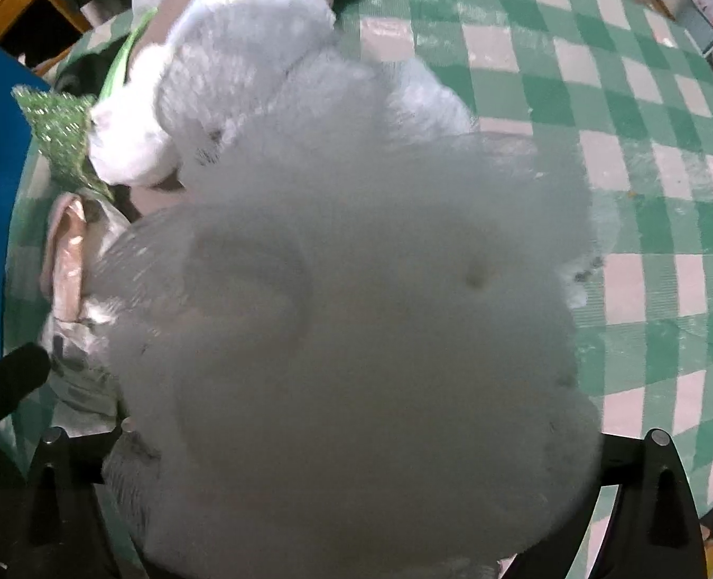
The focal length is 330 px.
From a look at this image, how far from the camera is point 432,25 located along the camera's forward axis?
134 mm

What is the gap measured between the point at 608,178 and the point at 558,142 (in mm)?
33

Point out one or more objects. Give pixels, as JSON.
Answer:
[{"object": "puff", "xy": [350, 349]}, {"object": "pale plush toy", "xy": [244, 69]}]

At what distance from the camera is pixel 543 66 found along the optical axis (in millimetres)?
128

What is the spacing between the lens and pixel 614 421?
114mm

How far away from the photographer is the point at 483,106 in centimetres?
13.3

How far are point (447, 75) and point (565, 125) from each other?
6.7cm

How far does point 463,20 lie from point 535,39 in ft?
0.147

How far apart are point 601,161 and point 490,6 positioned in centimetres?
11.5

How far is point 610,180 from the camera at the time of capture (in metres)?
0.122

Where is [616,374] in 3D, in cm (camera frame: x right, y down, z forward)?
(12.3, 4.3, 11.4)

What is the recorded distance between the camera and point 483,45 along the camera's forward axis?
0.132 m

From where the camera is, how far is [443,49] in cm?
13.5

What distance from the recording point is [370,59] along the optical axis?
138 mm

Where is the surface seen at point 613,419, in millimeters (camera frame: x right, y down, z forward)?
(126, 67, 114)
